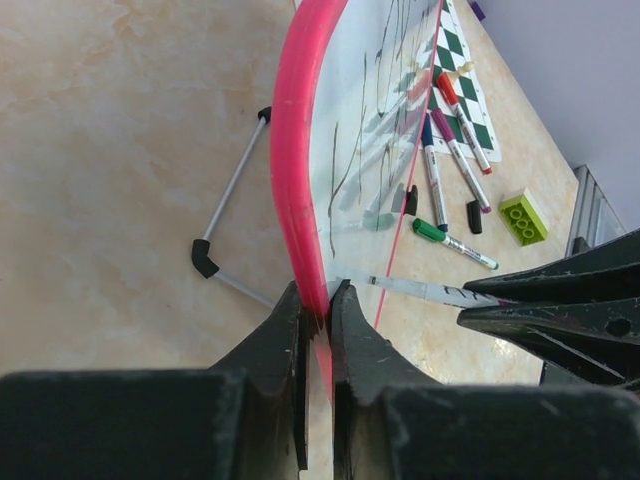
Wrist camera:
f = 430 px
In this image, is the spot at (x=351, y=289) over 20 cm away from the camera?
No.
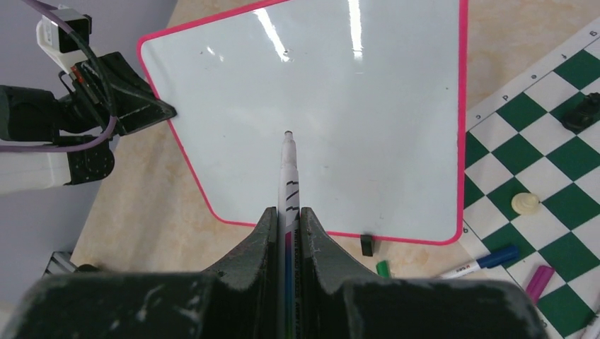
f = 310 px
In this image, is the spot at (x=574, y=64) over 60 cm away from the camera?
No.
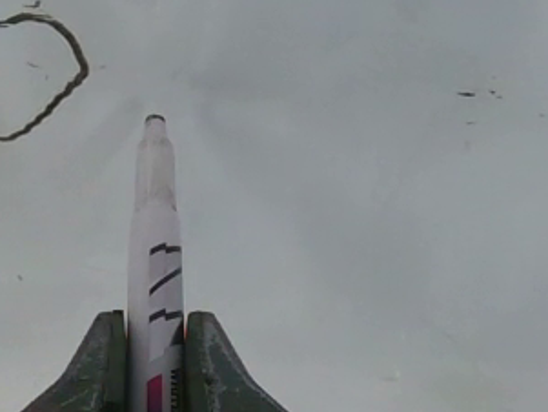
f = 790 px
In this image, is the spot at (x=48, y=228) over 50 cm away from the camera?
No.
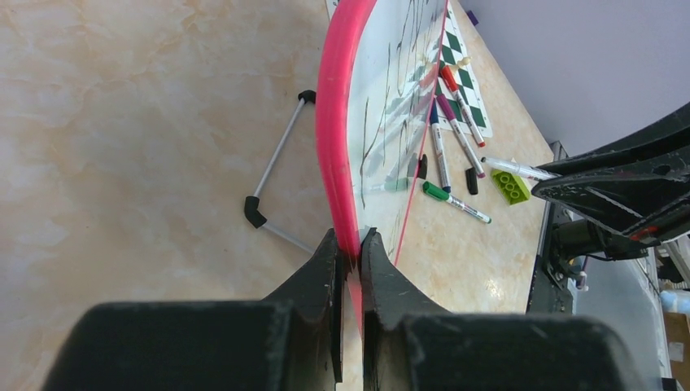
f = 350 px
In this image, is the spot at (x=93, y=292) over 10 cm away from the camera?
Yes.
